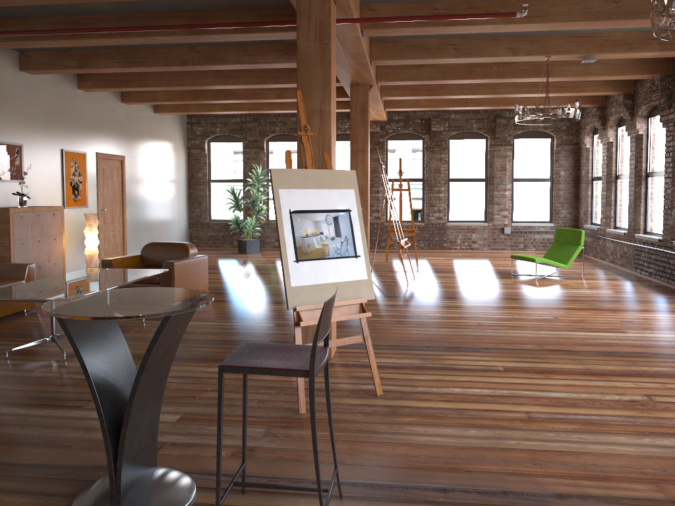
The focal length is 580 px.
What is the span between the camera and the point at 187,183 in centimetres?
1451

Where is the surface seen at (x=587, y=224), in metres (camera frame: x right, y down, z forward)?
(5.55, -0.04, 12.96)

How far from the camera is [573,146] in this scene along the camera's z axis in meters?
13.4

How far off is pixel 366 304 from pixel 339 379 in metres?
3.01

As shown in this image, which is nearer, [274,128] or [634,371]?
[634,371]

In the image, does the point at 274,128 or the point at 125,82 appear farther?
the point at 274,128

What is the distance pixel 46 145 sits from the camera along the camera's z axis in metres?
8.86

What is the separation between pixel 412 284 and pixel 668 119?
453cm

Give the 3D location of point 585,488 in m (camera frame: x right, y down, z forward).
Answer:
(1.17, 1.24, 2.76)

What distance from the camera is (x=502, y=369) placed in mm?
4627

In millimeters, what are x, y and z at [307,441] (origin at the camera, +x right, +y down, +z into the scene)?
(-169, 1213, 3292)

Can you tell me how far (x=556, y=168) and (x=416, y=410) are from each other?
11.1 m

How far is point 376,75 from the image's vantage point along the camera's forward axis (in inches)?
357

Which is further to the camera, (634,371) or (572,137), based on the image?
(572,137)

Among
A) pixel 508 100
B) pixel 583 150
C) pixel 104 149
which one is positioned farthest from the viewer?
pixel 583 150

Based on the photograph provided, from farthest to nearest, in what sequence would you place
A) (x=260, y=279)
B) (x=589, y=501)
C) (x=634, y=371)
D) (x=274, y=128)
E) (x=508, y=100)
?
(x=274, y=128) > (x=508, y=100) > (x=260, y=279) > (x=634, y=371) > (x=589, y=501)

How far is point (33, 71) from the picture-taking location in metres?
8.28

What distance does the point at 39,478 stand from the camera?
286cm

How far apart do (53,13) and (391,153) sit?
29.0ft

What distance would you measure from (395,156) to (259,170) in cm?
327

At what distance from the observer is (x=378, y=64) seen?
783cm

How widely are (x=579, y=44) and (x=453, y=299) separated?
3.58 meters

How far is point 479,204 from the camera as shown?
13.9 metres
